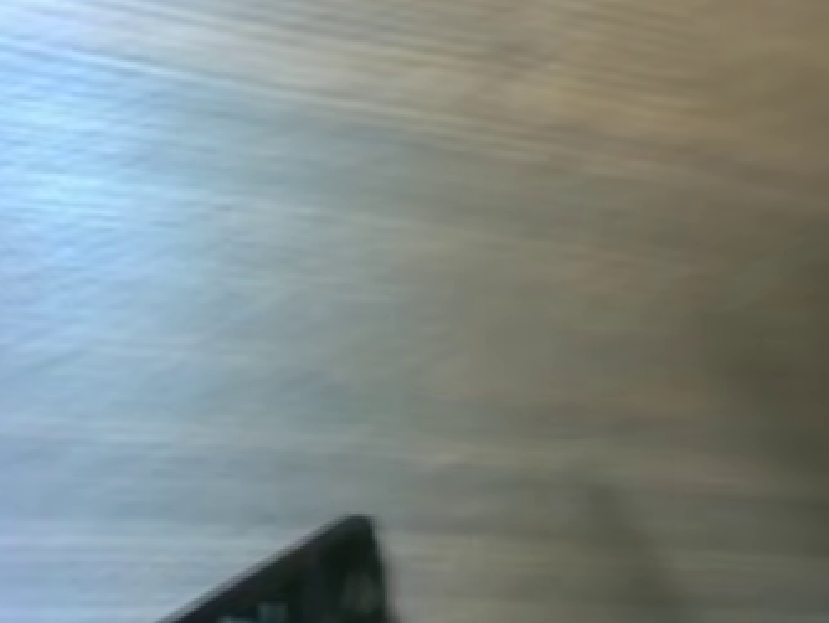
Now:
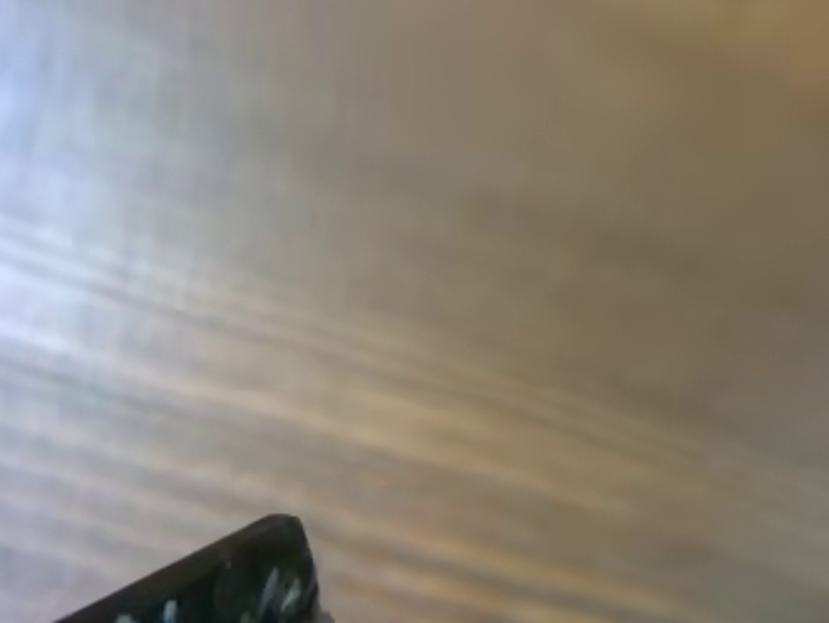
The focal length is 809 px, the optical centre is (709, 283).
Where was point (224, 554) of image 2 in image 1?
on the gripper
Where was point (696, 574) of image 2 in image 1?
out of view
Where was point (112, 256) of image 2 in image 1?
out of view
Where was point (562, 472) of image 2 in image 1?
out of view
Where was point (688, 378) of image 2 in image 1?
out of view
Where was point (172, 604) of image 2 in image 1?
on the gripper
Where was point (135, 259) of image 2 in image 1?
out of view
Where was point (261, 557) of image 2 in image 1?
on the gripper
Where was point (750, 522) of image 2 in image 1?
out of view
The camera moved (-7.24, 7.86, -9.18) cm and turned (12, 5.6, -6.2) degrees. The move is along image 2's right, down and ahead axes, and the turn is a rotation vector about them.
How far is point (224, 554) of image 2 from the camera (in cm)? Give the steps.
Match in image 1: it moves with the camera, so can't triangulate
Estimated depth ≈ 8.0 cm
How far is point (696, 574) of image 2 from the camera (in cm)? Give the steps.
Match in image 1: out of view, so can't triangulate
Estimated depth ≈ 22.0 cm
